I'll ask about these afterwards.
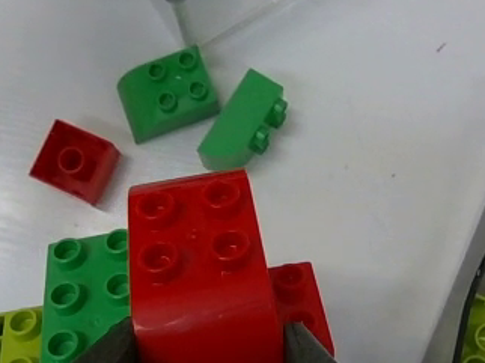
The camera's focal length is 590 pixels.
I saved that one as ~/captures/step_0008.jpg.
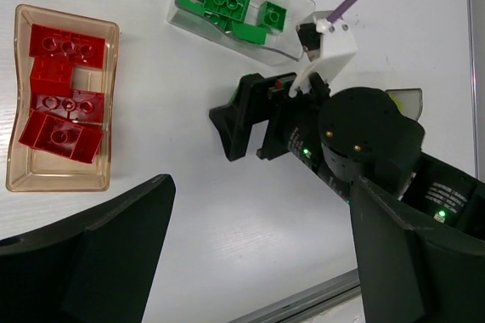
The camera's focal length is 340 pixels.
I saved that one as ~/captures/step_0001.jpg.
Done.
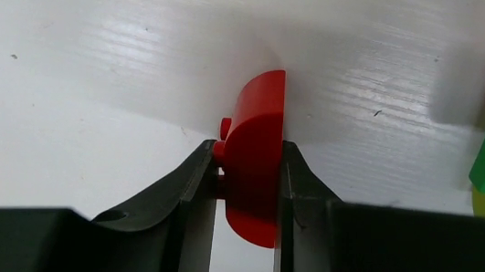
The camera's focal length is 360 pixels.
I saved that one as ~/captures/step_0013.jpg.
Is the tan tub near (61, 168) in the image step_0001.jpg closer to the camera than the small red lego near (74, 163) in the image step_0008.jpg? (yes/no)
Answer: no
